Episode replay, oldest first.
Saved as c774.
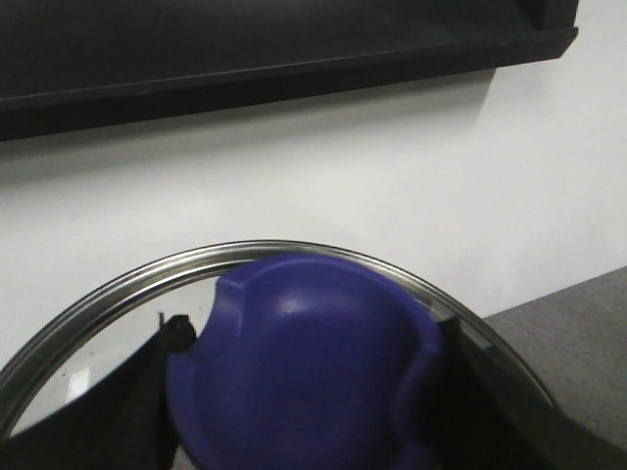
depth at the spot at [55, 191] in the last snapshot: 32.5 centimeters
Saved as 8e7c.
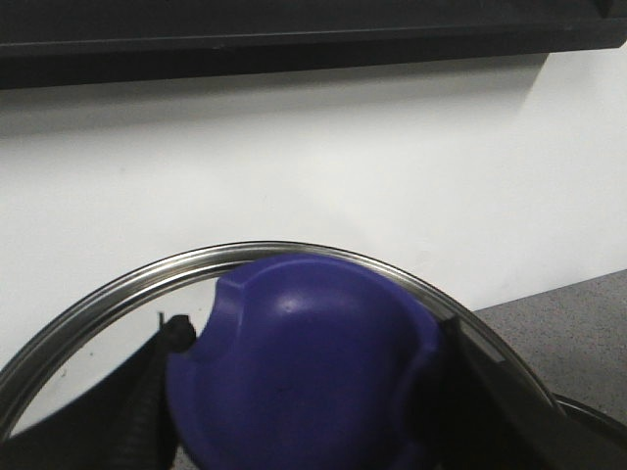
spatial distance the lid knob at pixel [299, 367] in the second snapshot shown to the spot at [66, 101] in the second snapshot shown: 26.7 centimeters
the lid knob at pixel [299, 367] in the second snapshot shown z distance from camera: 10.9 centimeters
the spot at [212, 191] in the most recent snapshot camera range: 36.9 centimeters
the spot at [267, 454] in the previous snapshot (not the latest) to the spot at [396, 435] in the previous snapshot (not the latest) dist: 2.6 centimeters
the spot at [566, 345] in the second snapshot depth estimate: 52.2 centimeters
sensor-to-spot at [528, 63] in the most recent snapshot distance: 42.5 centimeters
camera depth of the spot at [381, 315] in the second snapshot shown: 11.6 centimeters
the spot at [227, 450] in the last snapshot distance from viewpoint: 9.0 centimeters
